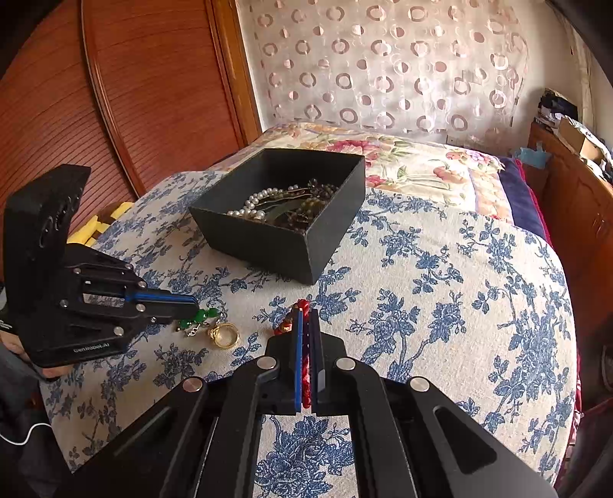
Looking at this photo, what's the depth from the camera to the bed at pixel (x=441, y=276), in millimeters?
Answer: 174 mm
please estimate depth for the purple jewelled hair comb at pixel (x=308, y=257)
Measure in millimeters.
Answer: not visible
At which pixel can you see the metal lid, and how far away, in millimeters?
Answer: metal lid not visible
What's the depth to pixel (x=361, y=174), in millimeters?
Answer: 214 mm
